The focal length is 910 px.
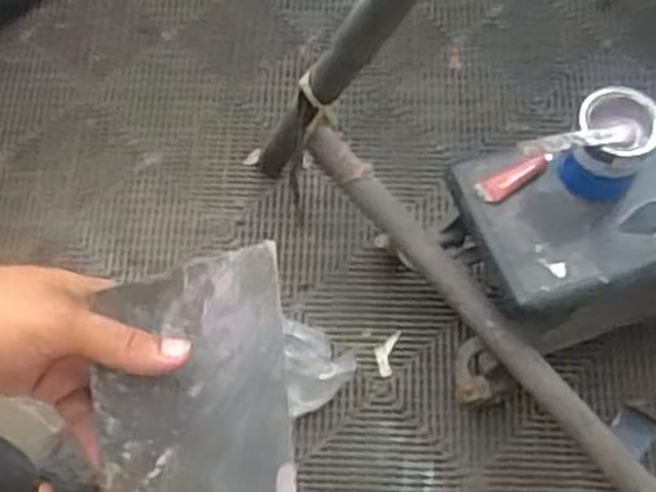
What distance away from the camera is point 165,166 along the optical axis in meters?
1.66

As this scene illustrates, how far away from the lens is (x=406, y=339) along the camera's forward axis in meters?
1.49

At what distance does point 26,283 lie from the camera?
1.339ft

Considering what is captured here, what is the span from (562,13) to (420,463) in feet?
3.09

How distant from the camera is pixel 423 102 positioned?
5.636ft

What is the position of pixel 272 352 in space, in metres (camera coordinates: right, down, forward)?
(-0.030, 0.057, 0.470)

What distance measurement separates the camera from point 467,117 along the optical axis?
1710 millimetres

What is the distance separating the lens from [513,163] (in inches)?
49.22

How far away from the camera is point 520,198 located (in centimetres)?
125.2

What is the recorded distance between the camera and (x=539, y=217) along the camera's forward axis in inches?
48.96

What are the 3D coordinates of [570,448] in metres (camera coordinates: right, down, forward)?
(0.374, 0.318, 1.406)

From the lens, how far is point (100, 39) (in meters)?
1.79

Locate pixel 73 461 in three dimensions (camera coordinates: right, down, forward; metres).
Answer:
(-0.389, 0.332, 1.351)
